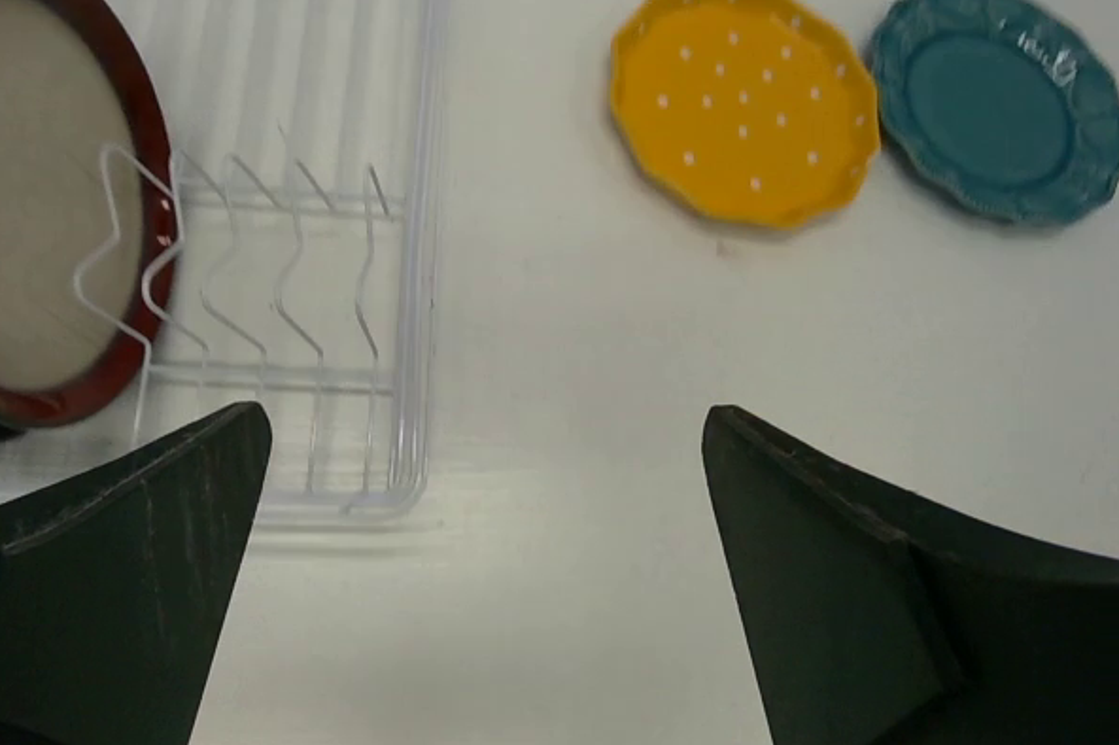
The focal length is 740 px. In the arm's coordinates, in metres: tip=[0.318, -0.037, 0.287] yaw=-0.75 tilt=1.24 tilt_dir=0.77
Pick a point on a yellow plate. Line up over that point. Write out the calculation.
Yellow plate: pixel (743, 104)
Going straight down, the gripper lands at: (421, 535)
Error right in the picture ≈ 0.206 m
Error up in the picture ≈ 0.290 m
Picture right, in the arm's axes = (cos(yaw), sin(yaw)) = (cos(-0.75), sin(-0.75)) = (0.732, -0.682)
Picture up, in the arm's axes = (-sin(yaw), cos(yaw)) = (0.682, 0.732)
Move = error right * picture right + error up * picture up = 0.206 * (0.732, -0.682) + 0.290 * (0.682, 0.732) = (0.349, 0.072) m
New position = tip + move = (0.318, -0.037) + (0.349, 0.072) = (0.667, 0.035) m
Length of the move = sqrt(0.349^2 + 0.072^2) = 0.356 m
Lined up before moving (within 0.02 m)? 0.356 >= 0.02, so no
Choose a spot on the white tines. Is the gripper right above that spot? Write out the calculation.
White tines: pixel (293, 244)
Going straight down, the gripper lands at: (421, 535)
Error right in the picture ≈ -0.084 m
Error up in the picture ≈ 0.166 m
Picture right, in the arm's axes = (cos(yaw), sin(yaw)) = (cos(-0.75), sin(-0.75)) = (0.732, -0.682)
Picture up, in the arm's axes = (-sin(yaw), cos(yaw)) = (0.682, 0.732)
Move = error right * picture right + error up * picture up = -0.084 * (0.732, -0.682) + 0.166 * (0.682, 0.732) = (0.052, 0.179) m
New position = tip + move = (0.318, -0.037) + (0.052, 0.179) = (0.370, 0.142) m
Length of the move = sqrt(0.052^2 + 0.179^2) = 0.186 m
Lined up (within 0.02 m)? 0.186 >= 0.02, so no
